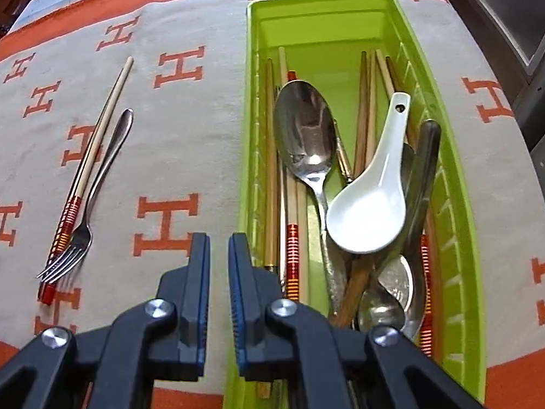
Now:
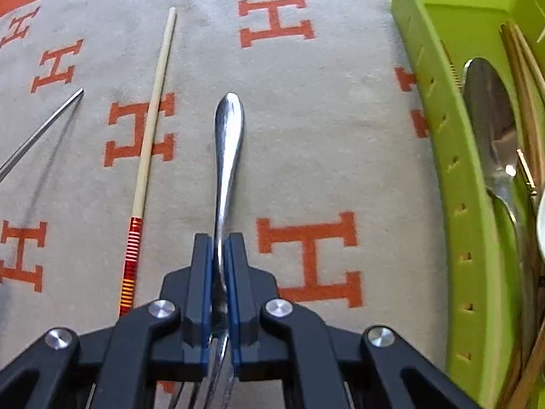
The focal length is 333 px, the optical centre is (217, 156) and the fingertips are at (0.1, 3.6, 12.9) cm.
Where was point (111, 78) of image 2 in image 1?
[73, 109]
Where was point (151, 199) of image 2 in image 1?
[84, 185]
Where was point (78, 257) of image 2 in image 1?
[38, 222]
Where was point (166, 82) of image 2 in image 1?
[105, 112]
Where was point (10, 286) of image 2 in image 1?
out of view
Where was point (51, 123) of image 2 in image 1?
[33, 139]
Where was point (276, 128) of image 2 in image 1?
[160, 140]
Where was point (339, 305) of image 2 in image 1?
[181, 254]
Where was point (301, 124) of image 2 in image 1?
[176, 137]
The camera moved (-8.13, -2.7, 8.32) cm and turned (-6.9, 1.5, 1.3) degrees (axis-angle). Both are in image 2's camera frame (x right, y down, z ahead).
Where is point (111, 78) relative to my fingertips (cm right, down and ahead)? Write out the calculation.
Same point in image 1: (73, 109)
Lens distortion: too large to triangulate
Estimated depth ≈ 21.6 cm
Right of the camera ≈ -7.3 cm
Down from the camera ≈ -5.3 cm
Offset = (right, down, depth) - fingertips = (-7.3, -5.3, 21.6) - (0.1, 3.6, 12.9) = (-7.4, -8.9, 8.7) cm
Between the fingers? no
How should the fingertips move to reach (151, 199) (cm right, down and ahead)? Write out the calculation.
Same point in image 1: (84, 185)
Lens distortion: too large to triangulate
Estimated depth ≈ 17.2 cm
Right of the camera = (x - centre x) * depth / focal length = (151 - 217) * 17.2 / 333 = -3.4 cm
Down from the camera = (y - centre y) * depth / focal length = (199 - 156) * 17.2 / 333 = 2.2 cm
Offset = (right, down, depth) - fingertips = (-3.4, 2.2, 17.2) - (0.1, 3.6, 12.9) = (-3.5, -1.4, 4.3) cm
Between the fingers? no
